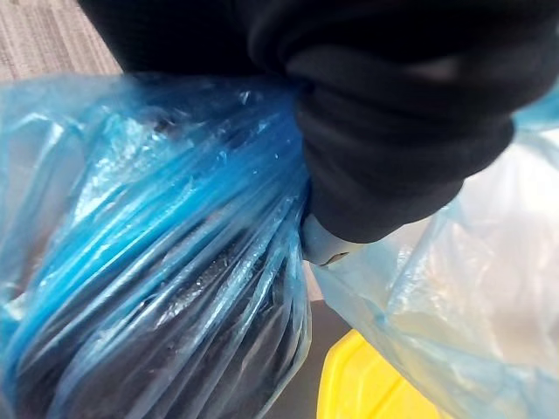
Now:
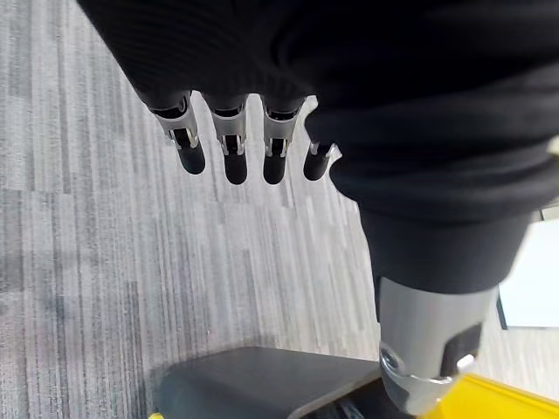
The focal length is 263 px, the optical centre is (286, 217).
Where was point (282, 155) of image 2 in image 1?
moved
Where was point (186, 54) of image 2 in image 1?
on the gripper
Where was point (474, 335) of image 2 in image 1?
moved
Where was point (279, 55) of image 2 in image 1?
on the gripper
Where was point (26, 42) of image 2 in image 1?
out of view
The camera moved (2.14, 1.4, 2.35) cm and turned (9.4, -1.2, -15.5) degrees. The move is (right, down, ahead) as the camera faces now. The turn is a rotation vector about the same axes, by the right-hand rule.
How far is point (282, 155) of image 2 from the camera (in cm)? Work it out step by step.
Match in image 1: it moved, so can't triangulate
Estimated depth ≈ 19.3 cm
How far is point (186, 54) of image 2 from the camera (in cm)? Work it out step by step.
Match in image 1: it moves with the camera, so can't triangulate
Estimated depth ≈ 6.4 cm
